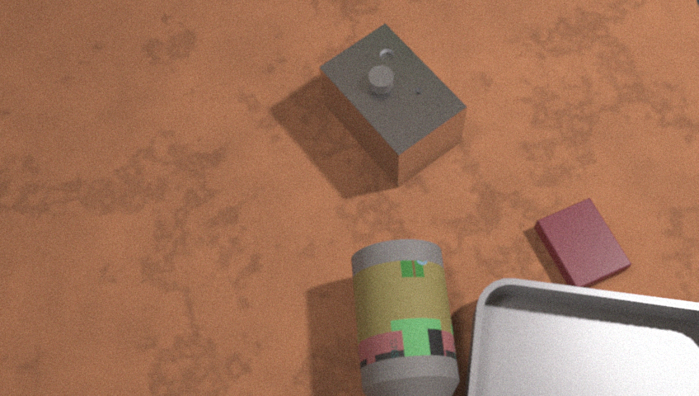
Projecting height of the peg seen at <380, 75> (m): 0.010
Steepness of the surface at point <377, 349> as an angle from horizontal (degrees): 38
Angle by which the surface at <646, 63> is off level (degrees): 0
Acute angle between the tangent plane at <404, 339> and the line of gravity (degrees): 86
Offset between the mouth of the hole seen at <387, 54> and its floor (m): 0.005
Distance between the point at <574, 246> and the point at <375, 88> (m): 0.187
